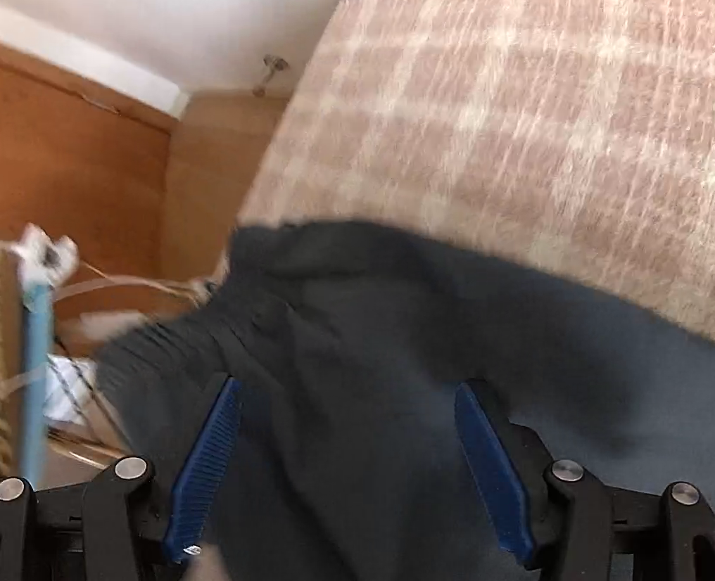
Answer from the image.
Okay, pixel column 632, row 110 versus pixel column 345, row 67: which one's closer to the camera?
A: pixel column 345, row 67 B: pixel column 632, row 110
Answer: B: pixel column 632, row 110
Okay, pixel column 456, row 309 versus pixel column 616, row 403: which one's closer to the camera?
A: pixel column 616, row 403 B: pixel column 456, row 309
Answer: A: pixel column 616, row 403
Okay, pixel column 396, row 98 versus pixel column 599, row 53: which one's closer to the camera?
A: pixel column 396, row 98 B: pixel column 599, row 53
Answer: B: pixel column 599, row 53
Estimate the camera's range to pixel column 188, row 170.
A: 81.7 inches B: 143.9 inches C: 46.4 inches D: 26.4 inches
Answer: C: 46.4 inches
